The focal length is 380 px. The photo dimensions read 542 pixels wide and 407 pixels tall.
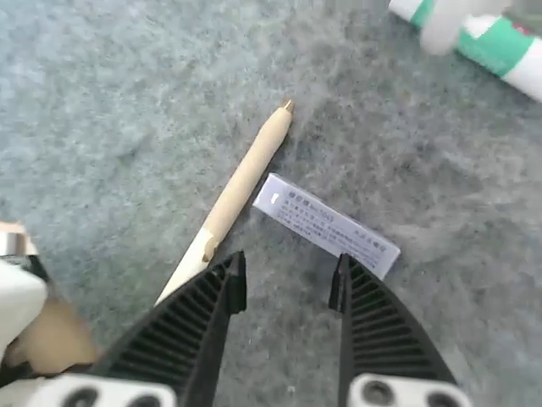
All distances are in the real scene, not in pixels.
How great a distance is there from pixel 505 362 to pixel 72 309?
18.4 centimetres

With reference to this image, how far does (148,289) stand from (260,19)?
135 mm

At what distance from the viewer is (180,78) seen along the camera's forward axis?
182mm

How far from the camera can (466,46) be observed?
0.162m

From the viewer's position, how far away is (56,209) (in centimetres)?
17.3

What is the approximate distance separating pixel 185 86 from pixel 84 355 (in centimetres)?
12.7

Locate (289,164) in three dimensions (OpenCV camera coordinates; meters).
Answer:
(0.005, -0.018, 0.172)

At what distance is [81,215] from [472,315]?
0.575 feet

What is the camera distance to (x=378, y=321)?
0.098 m

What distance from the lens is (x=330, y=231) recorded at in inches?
6.02

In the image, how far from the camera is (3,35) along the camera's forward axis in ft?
0.623

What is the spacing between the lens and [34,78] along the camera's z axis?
18.5 cm

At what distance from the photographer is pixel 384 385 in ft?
0.247

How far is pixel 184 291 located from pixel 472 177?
133 mm

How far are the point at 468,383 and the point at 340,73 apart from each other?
0.475ft

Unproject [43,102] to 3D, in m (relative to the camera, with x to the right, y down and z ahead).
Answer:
(-0.112, -0.048, 0.182)

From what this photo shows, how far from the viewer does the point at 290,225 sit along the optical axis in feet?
0.506

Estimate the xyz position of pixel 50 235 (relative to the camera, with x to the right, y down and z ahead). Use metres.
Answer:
(-0.102, 0.014, 0.171)
